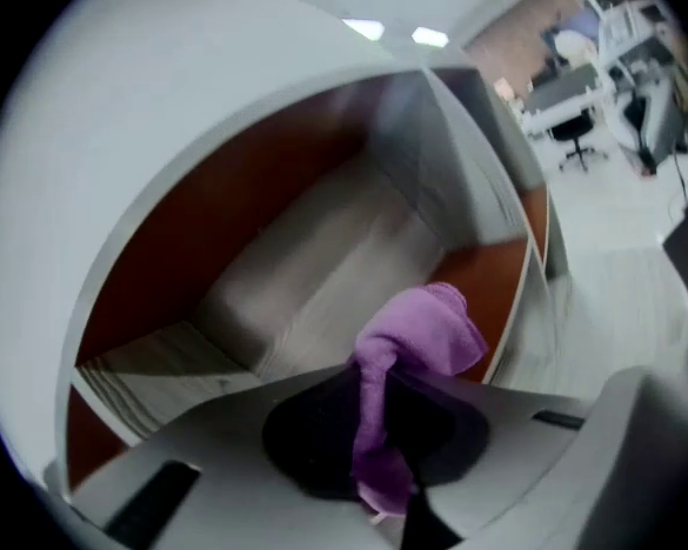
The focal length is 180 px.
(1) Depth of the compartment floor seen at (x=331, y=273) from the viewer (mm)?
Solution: Estimated at 198mm.
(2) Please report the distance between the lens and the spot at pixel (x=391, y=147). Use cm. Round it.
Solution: Approximately 20cm.
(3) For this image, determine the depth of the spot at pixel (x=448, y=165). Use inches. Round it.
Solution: Maybe 7in.
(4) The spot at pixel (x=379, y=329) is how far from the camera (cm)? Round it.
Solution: The camera is 10cm from the spot at pixel (x=379, y=329).
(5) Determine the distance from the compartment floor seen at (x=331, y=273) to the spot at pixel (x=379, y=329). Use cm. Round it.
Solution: The distance is about 11cm.
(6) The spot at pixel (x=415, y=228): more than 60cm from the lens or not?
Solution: No.
